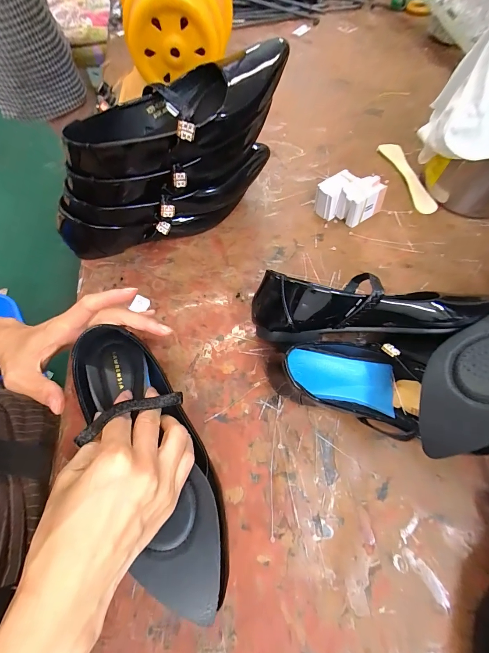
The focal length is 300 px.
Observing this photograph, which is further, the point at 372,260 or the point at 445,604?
the point at 372,260

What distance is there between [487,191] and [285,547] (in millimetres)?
467

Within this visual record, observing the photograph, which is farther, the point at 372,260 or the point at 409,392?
the point at 372,260

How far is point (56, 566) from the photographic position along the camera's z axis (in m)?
0.172

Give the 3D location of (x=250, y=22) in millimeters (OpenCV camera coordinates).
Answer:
(14, -660, 657)

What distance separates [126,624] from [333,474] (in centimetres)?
20.4

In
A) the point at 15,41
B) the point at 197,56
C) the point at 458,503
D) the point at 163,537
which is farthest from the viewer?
the point at 15,41

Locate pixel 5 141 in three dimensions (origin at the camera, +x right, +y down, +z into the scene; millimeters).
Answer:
(-1285, -993, 1625)

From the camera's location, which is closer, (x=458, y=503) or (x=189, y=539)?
(x=189, y=539)

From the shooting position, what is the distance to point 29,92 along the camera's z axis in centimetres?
74.6

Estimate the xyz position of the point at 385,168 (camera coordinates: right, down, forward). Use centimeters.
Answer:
(21.1, -23.5, 45.1)

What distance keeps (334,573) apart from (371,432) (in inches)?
4.76

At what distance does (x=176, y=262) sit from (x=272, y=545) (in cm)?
31.7

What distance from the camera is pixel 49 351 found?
0.262 m

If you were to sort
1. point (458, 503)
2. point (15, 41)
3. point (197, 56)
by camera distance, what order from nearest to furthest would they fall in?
point (458, 503), point (197, 56), point (15, 41)

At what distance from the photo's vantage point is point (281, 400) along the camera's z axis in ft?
1.005

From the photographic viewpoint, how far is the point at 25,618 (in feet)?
0.533

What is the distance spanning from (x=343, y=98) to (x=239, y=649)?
726 millimetres

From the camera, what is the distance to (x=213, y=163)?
338mm

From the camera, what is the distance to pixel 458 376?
24.2 centimetres

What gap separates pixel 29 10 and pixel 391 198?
2.873 feet

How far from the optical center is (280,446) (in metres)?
0.288

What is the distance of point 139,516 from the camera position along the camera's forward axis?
195mm
